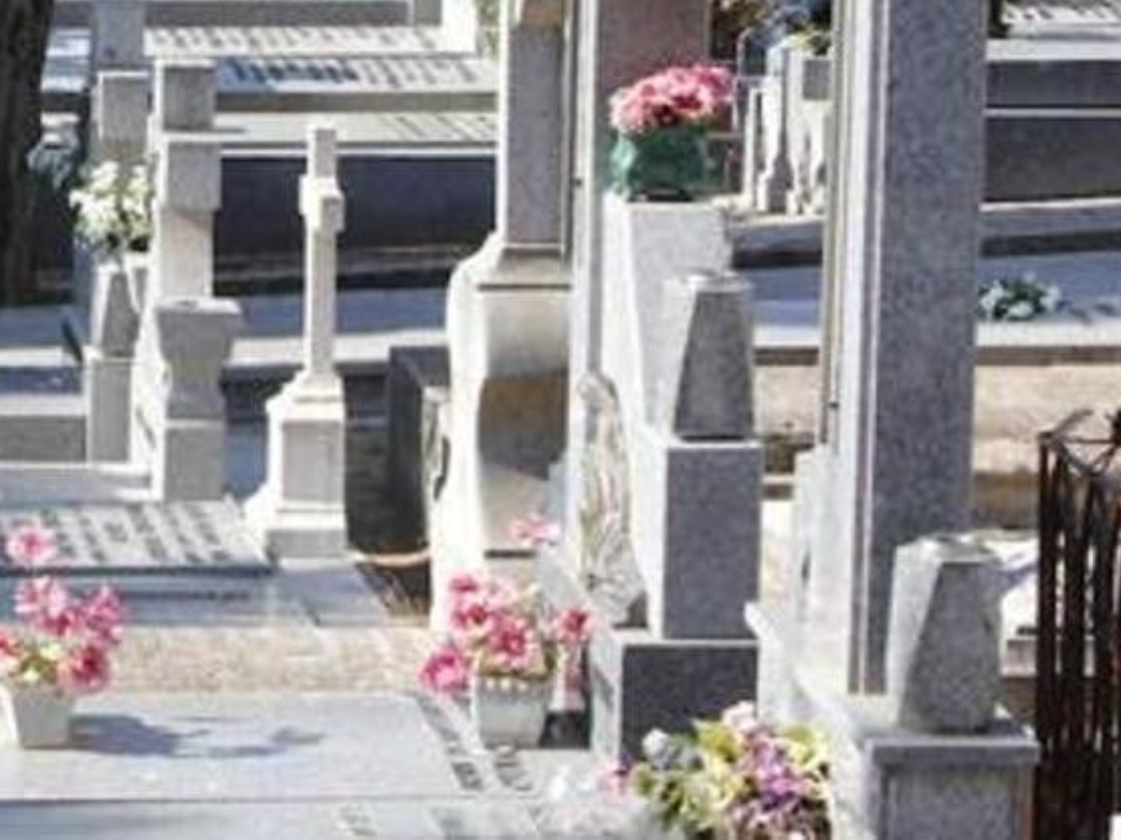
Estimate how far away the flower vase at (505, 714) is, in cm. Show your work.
Opposite edges: (467, 710), (548, 710)
Physical size ≈ 17.6 cm
Apparent size = 548 − 467 = 81 px
Focal length ≈ 6290 px
Distance from the camera = focal length × physical size / apparent size = 6290 × 17.6 / 81 = 1366.7 cm
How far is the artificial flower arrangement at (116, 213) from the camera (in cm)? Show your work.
Opposite edges: (109, 159), (109, 255)
Physical size ≈ 26.1 cm
Apparent size = 255 − 159 = 96 px
Distance from the camera = focal length × physical size / apparent size = 6290 × 26.1 / 96 = 1710.1 cm
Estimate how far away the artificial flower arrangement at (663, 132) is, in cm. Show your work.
Opposite edges: (673, 65), (673, 202)
Physical size ≈ 30.1 cm
Apparent size = 202 − 65 = 137 px
Distance from the camera = focal length × physical size / apparent size = 6290 × 30.1 / 137 = 1382.0 cm
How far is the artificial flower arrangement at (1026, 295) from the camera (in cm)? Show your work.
Opposite edges: (977, 303), (1064, 298)
Physical size ≈ 25.1 cm
Apparent size = √((1064 − 977)² + (303 − 298)²) = 87 px
Distance from the camera = focal length × physical size / apparent size = 6290 × 25.1 / 87 = 1814.7 cm
